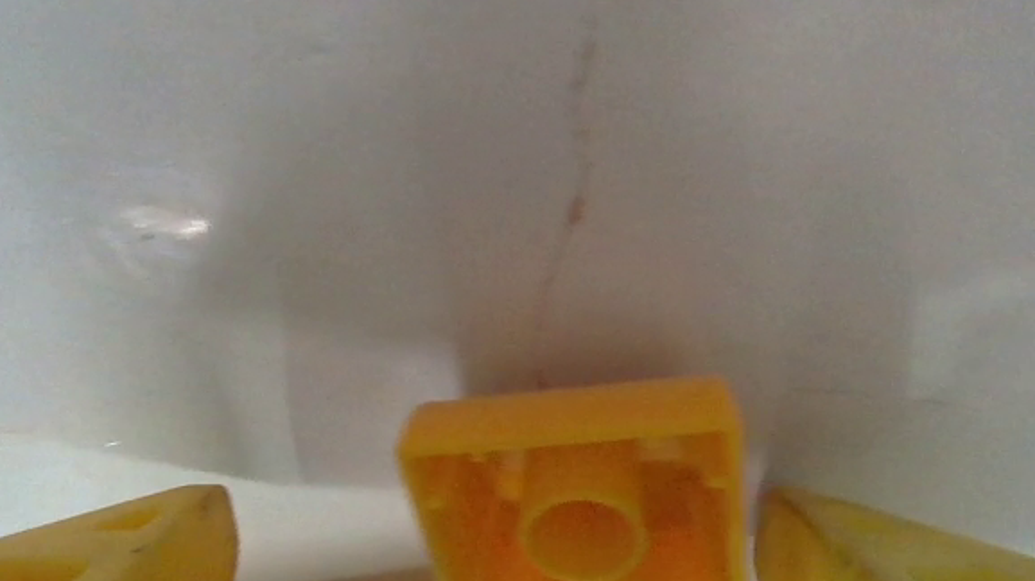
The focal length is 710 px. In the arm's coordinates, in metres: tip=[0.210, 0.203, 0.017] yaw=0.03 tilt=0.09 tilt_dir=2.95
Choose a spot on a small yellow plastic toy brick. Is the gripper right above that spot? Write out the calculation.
Small yellow plastic toy brick: at (582, 511)
Spot straight below the gripper: (498, 522)
Error right in the image ≈ 0.010 m
Error up in the image ≈ 0.014 m
Image right, in the arm's axes = (cos(yaw), sin(yaw)) = (cos(0.03), sin(0.03)) = (1.000, 0.030)
Image up, in the arm's axes = (-sin(yaw), cos(yaw)) = (-0.030, 1.000)
Move = error right × image right + error up × image up = 0.010 × (1.000, 0.030) + 0.014 × (-0.030, 1.000) = (0.010, 0.014) m
Goal = tip + move = (0.210, 0.203) + (0.010, 0.014) = (0.220, 0.217) m
Distance to move = √(0.010² + 0.014²) = 0.017 m
Lined up (within 0.02 m)? 0.017 < 0.02, so yes
